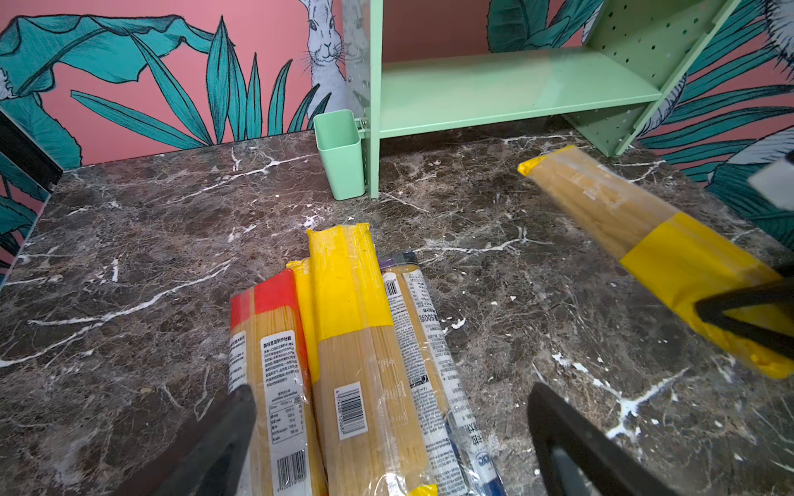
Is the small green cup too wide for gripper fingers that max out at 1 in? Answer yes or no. yes
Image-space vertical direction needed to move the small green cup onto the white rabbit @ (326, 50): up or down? up
